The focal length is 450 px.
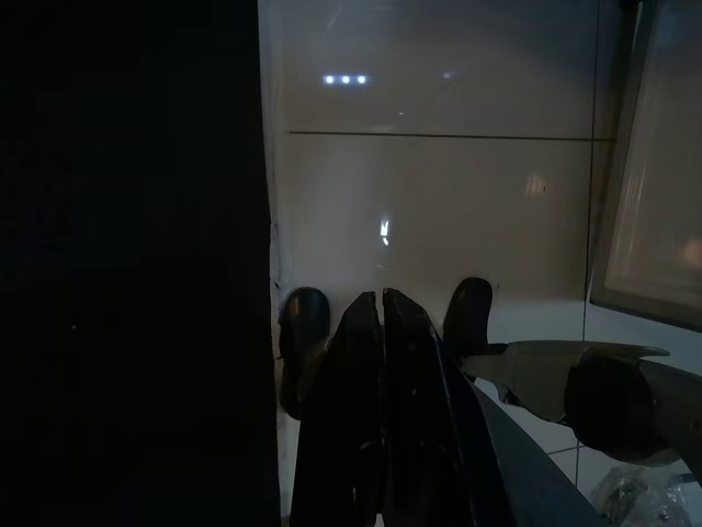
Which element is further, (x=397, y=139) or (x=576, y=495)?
(x=397, y=139)

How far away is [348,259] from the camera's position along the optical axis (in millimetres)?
637

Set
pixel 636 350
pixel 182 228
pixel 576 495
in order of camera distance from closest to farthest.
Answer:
pixel 576 495
pixel 636 350
pixel 182 228

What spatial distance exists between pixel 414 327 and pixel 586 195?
738 millimetres

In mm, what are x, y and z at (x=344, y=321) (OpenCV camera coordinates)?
(-2, 12, 88)

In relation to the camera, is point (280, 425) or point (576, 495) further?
point (280, 425)

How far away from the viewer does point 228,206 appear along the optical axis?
573mm

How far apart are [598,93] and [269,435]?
0.71 m

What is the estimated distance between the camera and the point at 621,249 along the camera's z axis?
26.26 inches

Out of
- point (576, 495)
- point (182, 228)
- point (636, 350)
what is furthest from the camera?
point (182, 228)

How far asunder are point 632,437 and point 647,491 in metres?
0.68

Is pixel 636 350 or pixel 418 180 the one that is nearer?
pixel 636 350

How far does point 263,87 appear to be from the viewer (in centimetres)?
56.6

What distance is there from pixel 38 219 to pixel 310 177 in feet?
1.06

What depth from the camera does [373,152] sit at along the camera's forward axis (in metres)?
0.62

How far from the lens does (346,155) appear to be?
0.61 m

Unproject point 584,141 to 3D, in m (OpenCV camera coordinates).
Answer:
(0.355, -0.186, 0.698)

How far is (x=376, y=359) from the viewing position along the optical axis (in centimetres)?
7.9

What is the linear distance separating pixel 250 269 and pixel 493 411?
54.3 centimetres

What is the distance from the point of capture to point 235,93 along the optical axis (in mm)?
557

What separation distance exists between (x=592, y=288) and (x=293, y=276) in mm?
477

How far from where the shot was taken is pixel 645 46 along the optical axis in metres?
0.64

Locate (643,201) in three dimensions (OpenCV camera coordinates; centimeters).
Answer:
(41.4, -8.5, 64.5)
